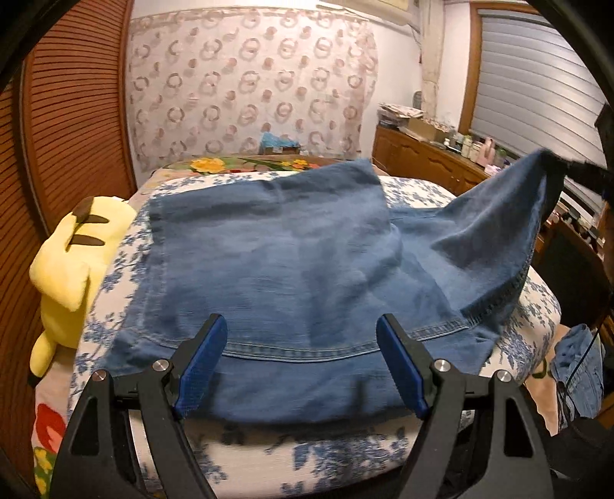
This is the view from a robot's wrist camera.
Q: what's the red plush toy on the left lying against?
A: the plush toy is yellow, not red
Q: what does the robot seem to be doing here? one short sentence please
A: it seems to be spreading out or folding a piece of denim clothing on a bed.
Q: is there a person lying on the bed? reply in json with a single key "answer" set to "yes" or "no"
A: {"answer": "no"}
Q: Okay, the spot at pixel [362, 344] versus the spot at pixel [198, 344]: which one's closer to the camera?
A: The spot at pixel [198, 344]
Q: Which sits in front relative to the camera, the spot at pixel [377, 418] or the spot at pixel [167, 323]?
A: The spot at pixel [377, 418]
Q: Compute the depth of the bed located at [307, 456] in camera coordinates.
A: About 0.106 m
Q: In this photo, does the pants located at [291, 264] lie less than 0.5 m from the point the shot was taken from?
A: Yes
